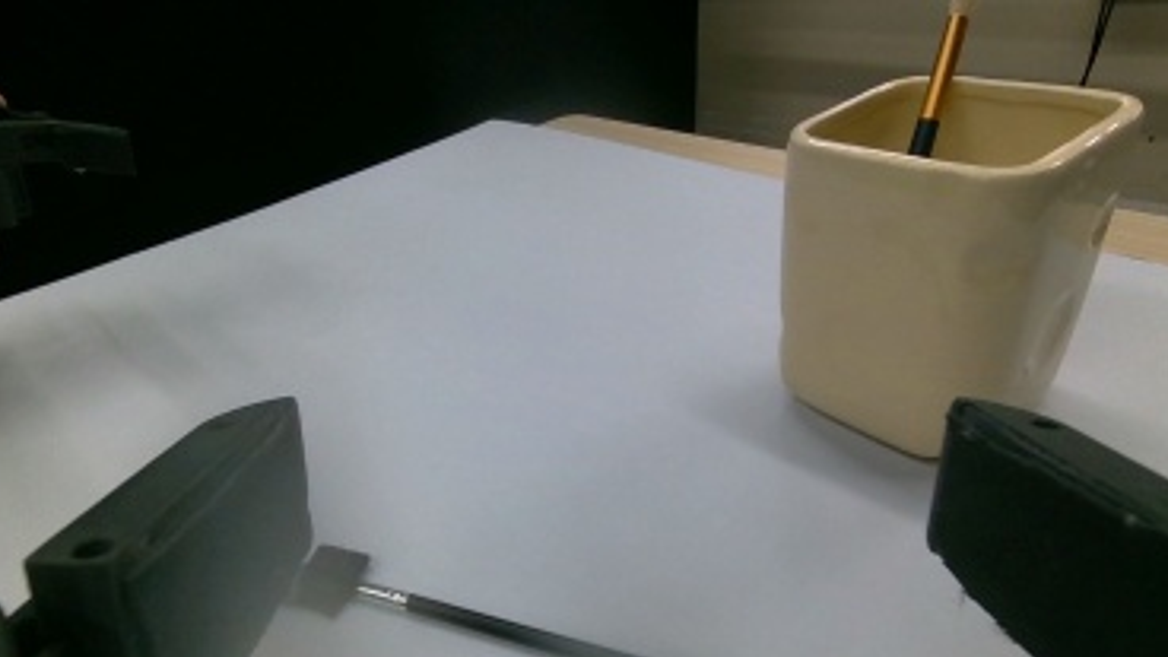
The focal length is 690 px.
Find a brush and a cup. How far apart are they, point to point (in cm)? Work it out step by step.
Brush: pixel (553, 633), depth ~ 21.5 cm
Cup: pixel (950, 252), depth ~ 19.6 cm
Offset across the image ~ 16.2 cm
Depth offset = 21.5 - 19.6 = 1.9 cm
Distance = sqrt(offset across the image**2 + depth offset**2) = sqrt(16.2**2 + 1.9**2) = 16.3 cm
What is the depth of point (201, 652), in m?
0.07
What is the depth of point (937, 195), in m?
0.19
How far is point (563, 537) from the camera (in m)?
0.24
